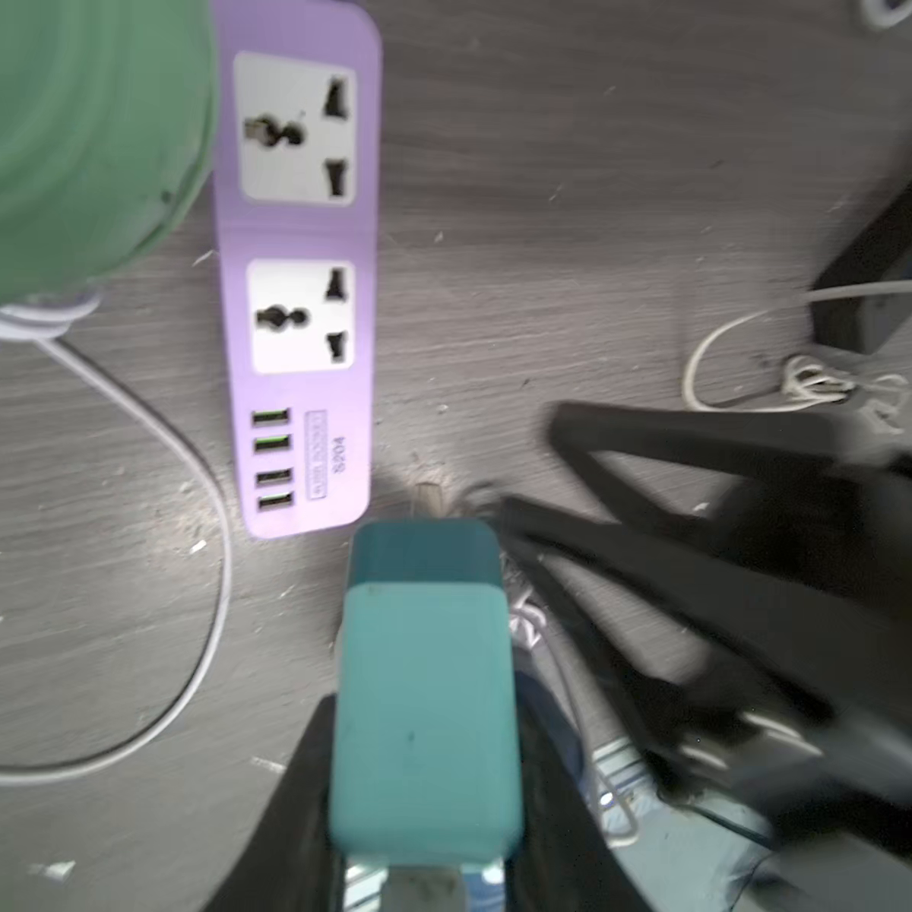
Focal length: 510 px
Question: Looking at the teal plug adapter at (423,671), how wide is it? Measure in cm. Format: JSON
Answer: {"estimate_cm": 2.4}

Question: I'd like the distance from the camera to the purple power strip at (305,277). Measure in cm. Format: JSON
Answer: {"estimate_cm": 15.8}

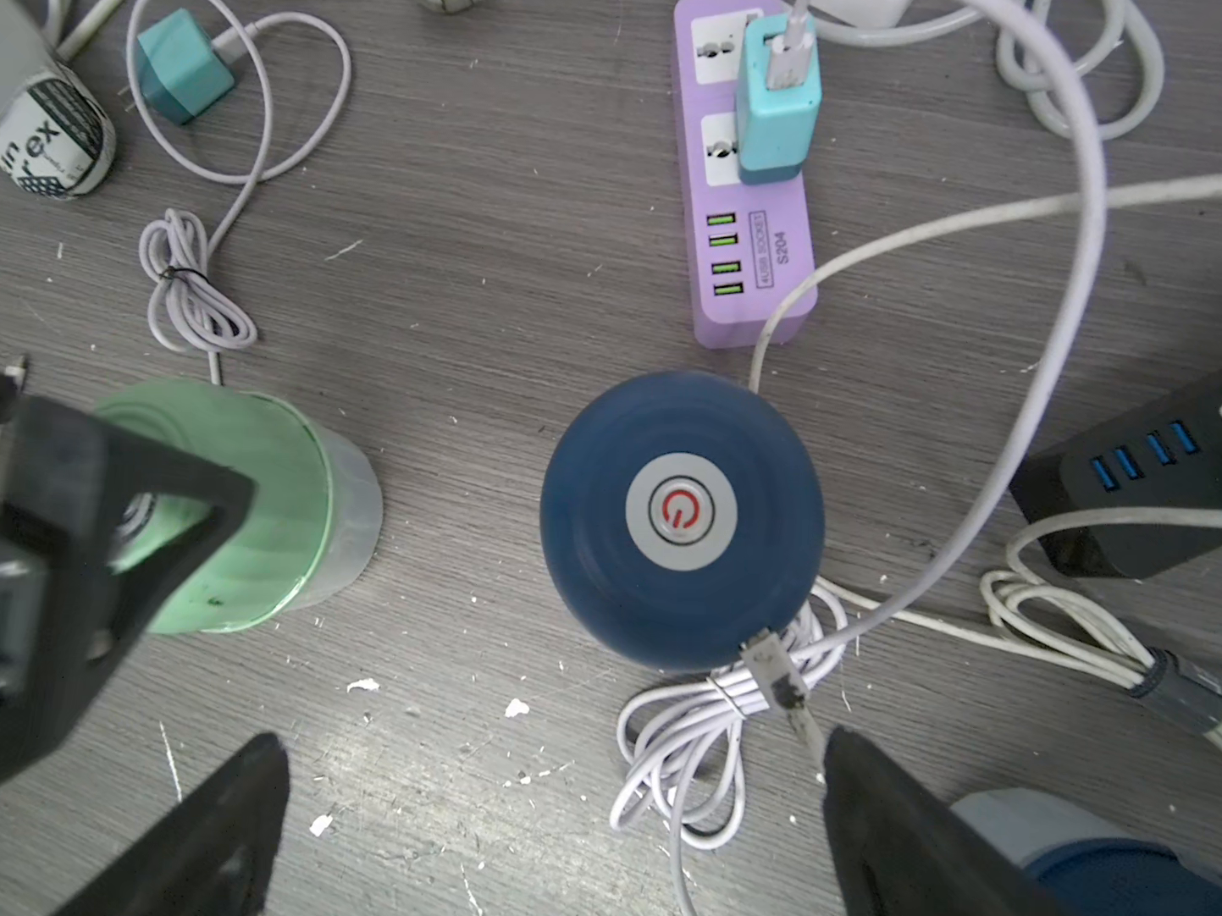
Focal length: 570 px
Question: Looking at the loose teal adapter at (182,77), how wide is it? Measure in cm. Format: JSON
Answer: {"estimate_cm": 4.7}

Question: I'd like the distance from the camera to the purple power strip at (749,229). Measure in cm. Format: JSON
Answer: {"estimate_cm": 25.0}

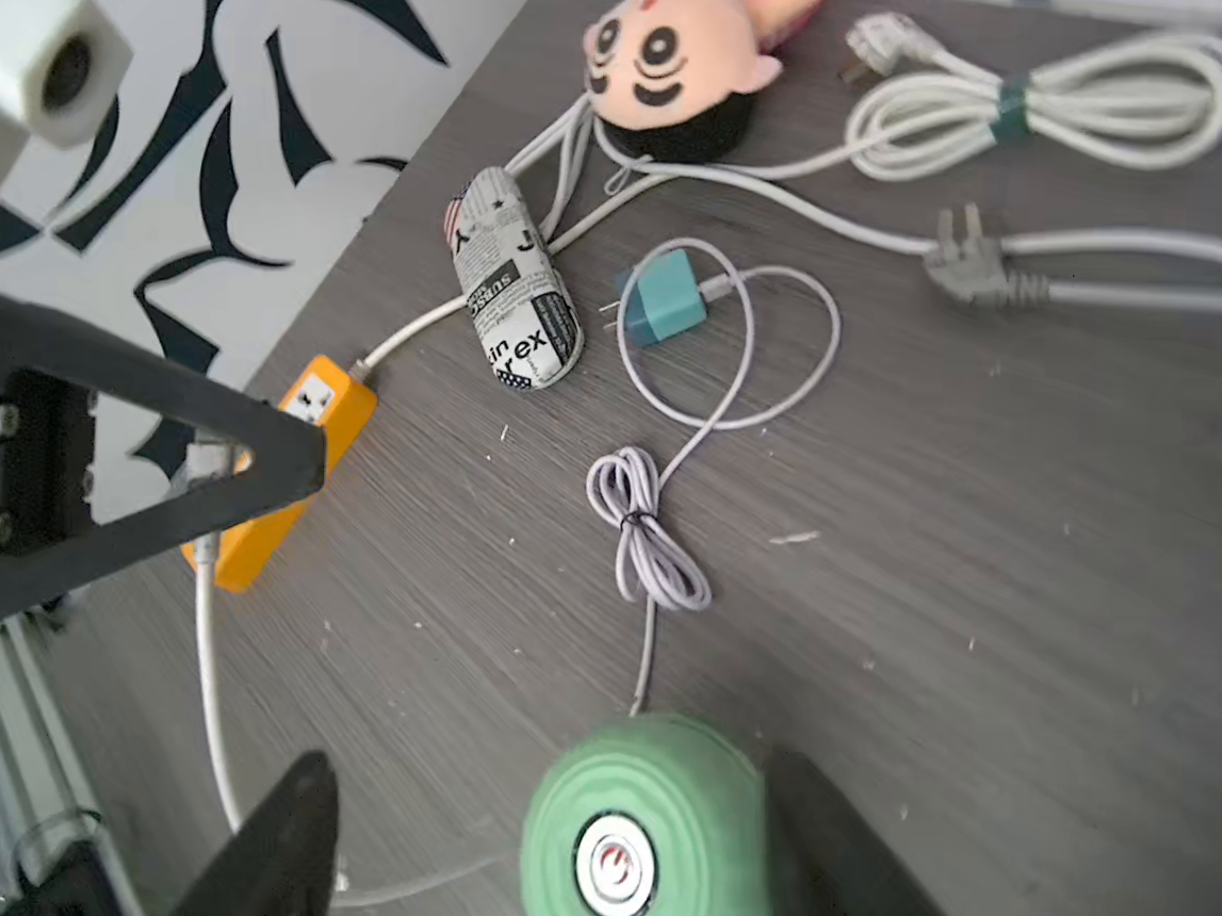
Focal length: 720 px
Question: Looking at the newsprint roll at (514,281), how wide is it? Measure in cm. Format: JSON
Answer: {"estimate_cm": 6.1}

Question: I'd like the distance from the camera to the green grinder at (637,846). Measure in cm. Format: JSON
Answer: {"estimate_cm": 22.6}

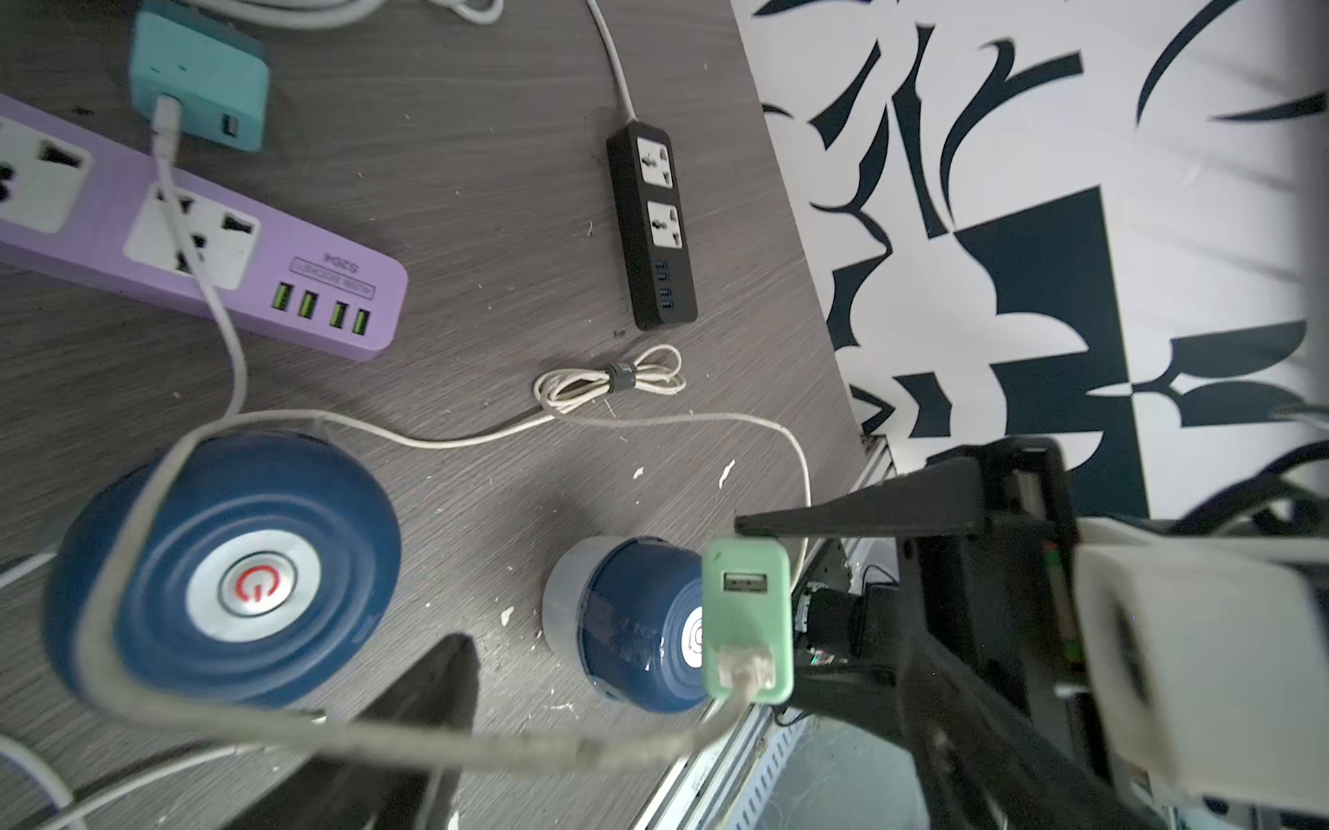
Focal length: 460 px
Question: Looking at the adapter at (746,619), how wide is it? Measure in cm. Format: JSON
Answer: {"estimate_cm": 2.4}

Question: I'd like the distance from the camera to the adapter at (746,619). Measure in cm. Format: JSON
Answer: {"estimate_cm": 12.6}

